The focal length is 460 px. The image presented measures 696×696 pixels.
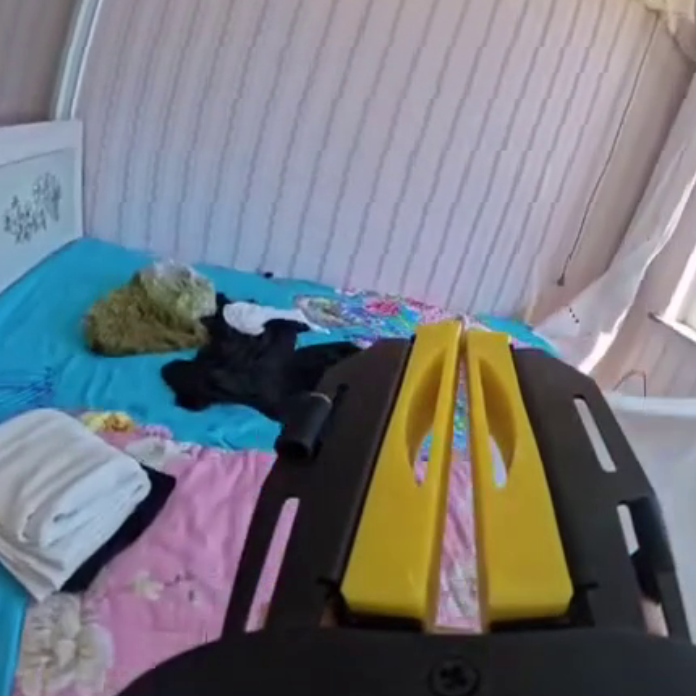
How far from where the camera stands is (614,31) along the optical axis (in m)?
1.758

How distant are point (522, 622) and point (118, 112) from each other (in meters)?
2.267

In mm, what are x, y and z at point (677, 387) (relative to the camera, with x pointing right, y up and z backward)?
(1733, -238, -2002)

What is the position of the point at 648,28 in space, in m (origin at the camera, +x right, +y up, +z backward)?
(1.540, 1.791, -1.745)

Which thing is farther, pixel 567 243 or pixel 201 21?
pixel 567 243

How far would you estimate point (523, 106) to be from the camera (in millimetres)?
1967

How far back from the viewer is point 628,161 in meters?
2.178

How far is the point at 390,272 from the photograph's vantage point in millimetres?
2375

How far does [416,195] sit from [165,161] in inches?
47.23

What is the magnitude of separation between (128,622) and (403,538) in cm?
84.1

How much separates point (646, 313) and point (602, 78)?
1403 mm

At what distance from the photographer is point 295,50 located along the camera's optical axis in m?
1.740

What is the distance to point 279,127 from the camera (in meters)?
1.910

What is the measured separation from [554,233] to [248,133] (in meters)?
1.726

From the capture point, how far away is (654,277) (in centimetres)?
224.2

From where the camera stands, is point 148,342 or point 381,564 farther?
point 148,342

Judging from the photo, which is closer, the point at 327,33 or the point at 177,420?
the point at 177,420

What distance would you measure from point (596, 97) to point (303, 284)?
184.5 centimetres

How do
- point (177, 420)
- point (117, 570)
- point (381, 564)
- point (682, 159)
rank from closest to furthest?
1. point (381, 564)
2. point (117, 570)
3. point (177, 420)
4. point (682, 159)

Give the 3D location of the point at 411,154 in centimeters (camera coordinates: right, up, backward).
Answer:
(27.5, 92.3, -206.0)

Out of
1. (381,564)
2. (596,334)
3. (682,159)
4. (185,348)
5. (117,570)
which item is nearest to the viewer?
(381,564)

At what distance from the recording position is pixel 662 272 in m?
2.198

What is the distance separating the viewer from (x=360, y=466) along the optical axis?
0.082 m
